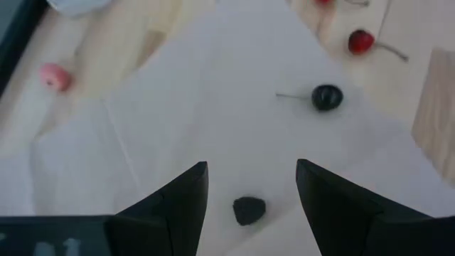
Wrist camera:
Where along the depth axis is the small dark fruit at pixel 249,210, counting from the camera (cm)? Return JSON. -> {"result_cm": 19}
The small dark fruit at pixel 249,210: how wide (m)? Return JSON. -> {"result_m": 0.03}
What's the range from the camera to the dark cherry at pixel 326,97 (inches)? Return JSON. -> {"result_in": 8}
